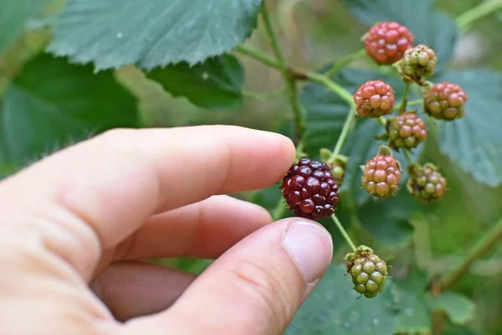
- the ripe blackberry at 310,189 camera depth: 25.2cm
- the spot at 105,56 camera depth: 32.3cm
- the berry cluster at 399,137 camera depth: 26.8cm
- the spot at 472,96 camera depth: 36.3cm
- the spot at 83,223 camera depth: 22.2cm
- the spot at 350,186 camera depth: 32.2cm
